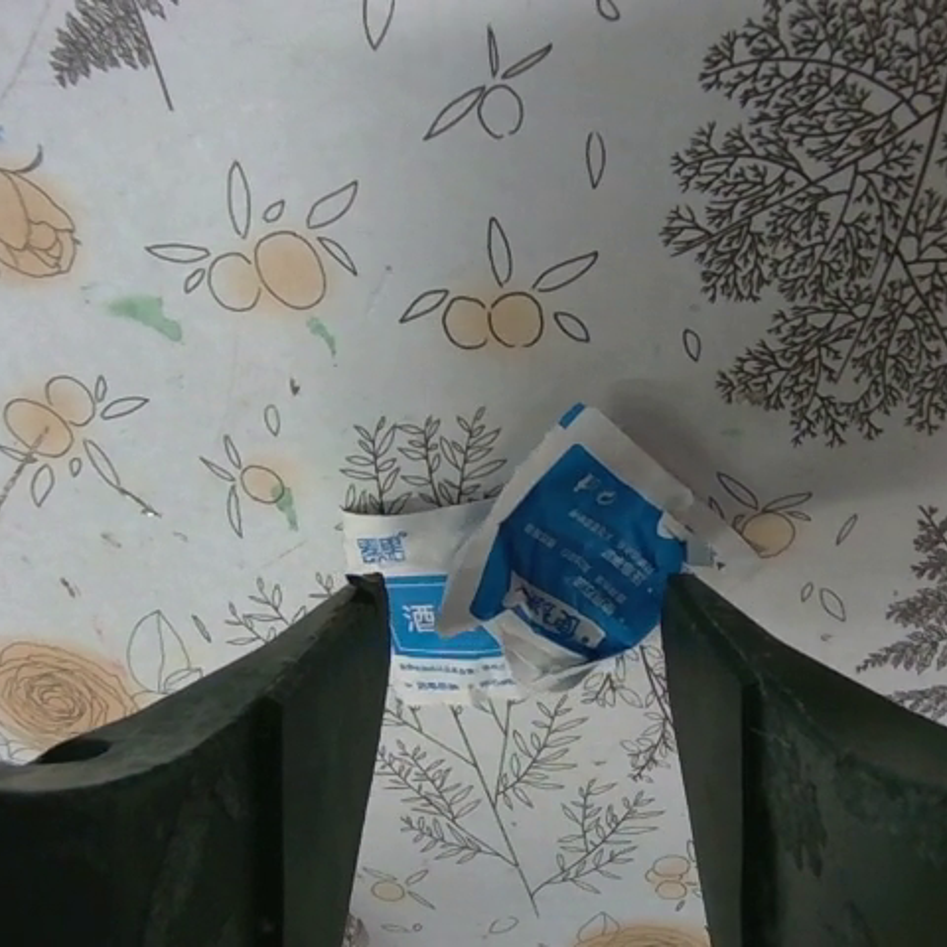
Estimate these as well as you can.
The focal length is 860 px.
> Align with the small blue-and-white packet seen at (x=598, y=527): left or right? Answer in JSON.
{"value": "right"}
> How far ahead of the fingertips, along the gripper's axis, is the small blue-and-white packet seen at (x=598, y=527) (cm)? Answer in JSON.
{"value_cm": 0.9}
